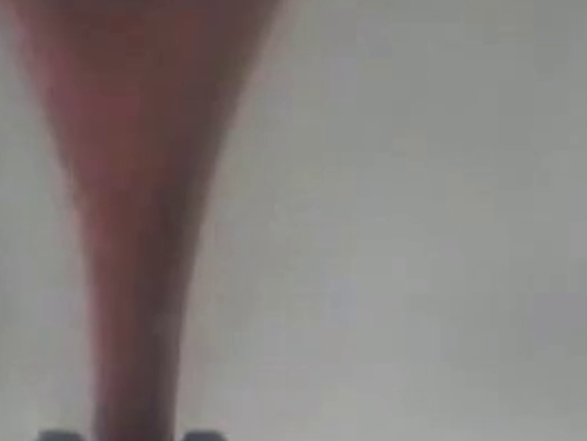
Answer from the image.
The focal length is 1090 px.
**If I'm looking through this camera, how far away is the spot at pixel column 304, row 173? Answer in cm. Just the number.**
12.9

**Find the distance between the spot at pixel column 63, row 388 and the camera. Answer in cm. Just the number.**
15.5

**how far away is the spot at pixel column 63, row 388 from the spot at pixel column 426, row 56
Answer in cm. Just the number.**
7.3

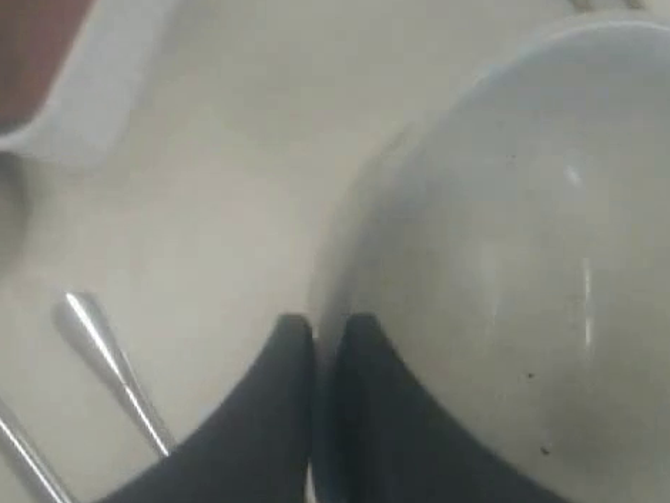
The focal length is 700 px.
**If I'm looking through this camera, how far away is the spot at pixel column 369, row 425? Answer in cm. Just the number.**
8.3

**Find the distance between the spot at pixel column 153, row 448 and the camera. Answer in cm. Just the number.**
29.3

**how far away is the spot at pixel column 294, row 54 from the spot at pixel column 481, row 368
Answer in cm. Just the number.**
19.2

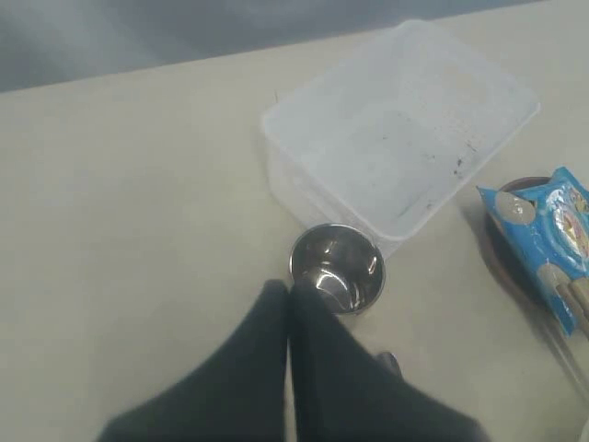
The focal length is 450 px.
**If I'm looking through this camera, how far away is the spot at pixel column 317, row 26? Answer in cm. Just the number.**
68.7

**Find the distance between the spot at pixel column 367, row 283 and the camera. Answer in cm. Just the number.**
32.4

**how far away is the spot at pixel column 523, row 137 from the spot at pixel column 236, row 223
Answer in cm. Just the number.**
33.5

